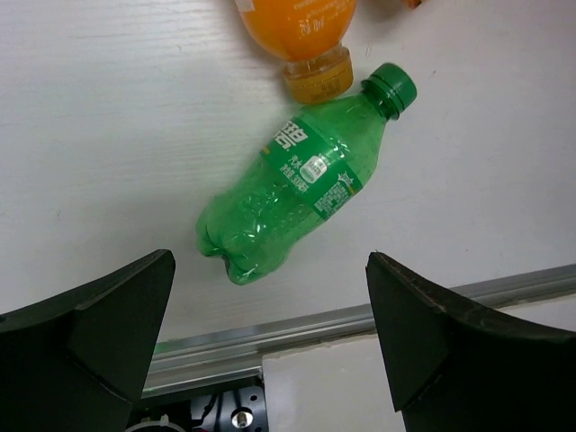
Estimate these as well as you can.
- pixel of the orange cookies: Can't see any orange cookies.
- the spot at pixel (210, 413) depth (centimeters): 30.9
- nearer the camera, the spot at pixel (198, 22) or the spot at pixel (305, 400): spot at pixel (198, 22)
- the spot at pixel (354, 182) to the green bottle near (301, 184) straight line (centimeters): 3.2
